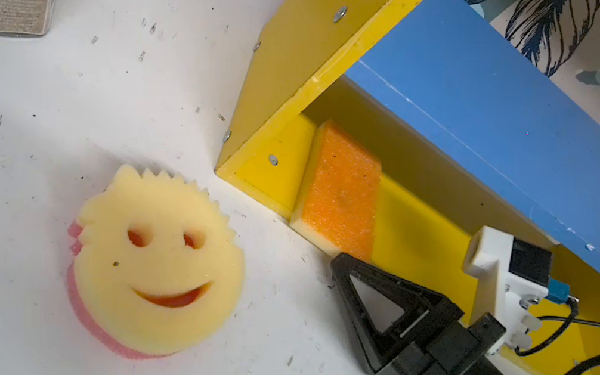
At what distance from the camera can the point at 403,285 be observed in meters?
0.323

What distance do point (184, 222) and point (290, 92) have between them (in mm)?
102

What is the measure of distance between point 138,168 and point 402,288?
211 millimetres

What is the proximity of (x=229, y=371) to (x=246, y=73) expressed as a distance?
25.9cm

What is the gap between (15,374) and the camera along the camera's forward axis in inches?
7.09

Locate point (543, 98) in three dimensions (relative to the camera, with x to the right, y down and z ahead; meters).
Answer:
(0.209, -0.075, 0.416)

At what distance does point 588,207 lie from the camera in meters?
0.355

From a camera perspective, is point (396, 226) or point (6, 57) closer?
point (6, 57)

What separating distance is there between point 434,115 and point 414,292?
124 millimetres

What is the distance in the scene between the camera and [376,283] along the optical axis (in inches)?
13.04

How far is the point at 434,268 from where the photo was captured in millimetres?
438

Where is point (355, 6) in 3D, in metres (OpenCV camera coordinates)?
(0.029, -0.095, 0.238)

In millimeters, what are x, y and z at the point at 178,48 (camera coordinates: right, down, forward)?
(-112, -120, 353)

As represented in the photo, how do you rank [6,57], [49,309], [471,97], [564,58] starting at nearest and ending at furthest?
[49,309] < [6,57] < [471,97] < [564,58]

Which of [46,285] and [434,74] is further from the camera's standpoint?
[434,74]

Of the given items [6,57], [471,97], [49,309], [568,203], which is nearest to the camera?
[49,309]

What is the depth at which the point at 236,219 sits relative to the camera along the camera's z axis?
1.039ft

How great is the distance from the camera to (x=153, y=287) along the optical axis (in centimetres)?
21.1

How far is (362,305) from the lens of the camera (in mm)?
313

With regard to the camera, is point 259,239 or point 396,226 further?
point 396,226

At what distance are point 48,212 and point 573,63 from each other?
2.227 ft

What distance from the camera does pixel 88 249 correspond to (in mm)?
194

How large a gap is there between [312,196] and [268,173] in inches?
1.60
